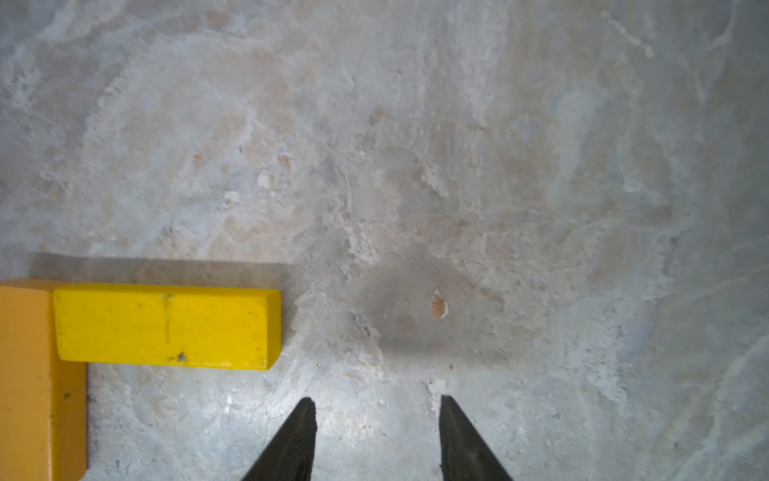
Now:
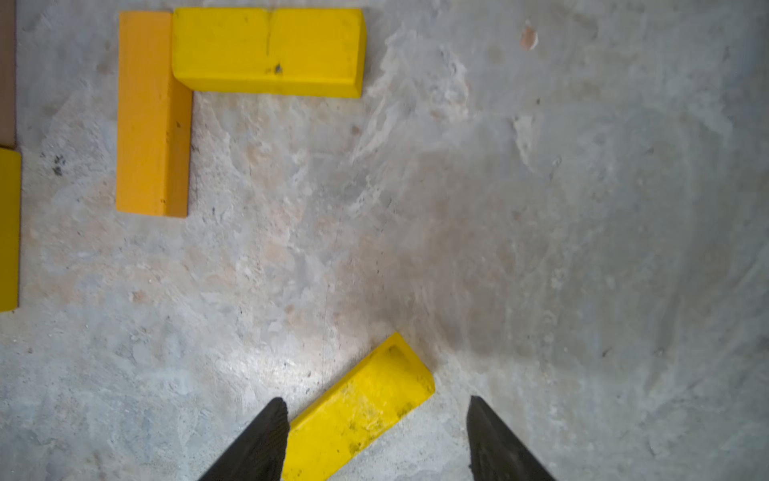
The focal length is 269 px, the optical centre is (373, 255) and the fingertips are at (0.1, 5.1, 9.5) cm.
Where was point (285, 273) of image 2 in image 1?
out of view
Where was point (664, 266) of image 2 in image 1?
out of view
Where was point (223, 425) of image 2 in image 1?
out of view
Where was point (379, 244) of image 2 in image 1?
out of view
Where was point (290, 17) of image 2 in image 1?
[190, 304]
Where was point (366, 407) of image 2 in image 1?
out of view
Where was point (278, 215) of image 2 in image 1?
[191, 468]
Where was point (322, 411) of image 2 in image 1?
out of view
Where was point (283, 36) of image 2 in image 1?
[184, 324]
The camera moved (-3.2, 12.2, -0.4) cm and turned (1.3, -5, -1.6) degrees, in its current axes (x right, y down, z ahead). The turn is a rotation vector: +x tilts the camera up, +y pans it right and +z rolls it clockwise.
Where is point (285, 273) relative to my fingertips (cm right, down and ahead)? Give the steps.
Same point in image 1: out of view, so can't triangulate
Estimated depth ≈ 14.8 cm
Right of the camera = (x - centre x) · depth / focal length = (285 - 373) · 14.8 / 269 = -4.8 cm
Down from the camera = (y - centre y) · depth / focal length = (273 - 255) · 14.8 / 269 = 1.0 cm
From the fingertips = (right, down, depth) - fingertips = (-4.8, 1.0, 14.8) - (0.1, 5.1, 9.5) = (-4.9, -4.1, 5.3) cm
Between the fingers? no
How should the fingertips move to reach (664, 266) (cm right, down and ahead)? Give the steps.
Same point in image 1: out of view, so can't triangulate
Estimated depth ≈ 12.6 cm
Right of the camera = (x - centre x) · depth / focal length = (664 - 373) · 12.6 / 269 = 13.6 cm
Down from the camera = (y - centre y) · depth / focal length = (266 - 255) · 12.6 / 269 = 0.5 cm
From the fingertips = (right, down, depth) - fingertips = (13.6, 0.5, 12.6) - (0.1, 5.1, 9.5) = (13.5, -4.6, 3.1) cm
Between the fingers? no
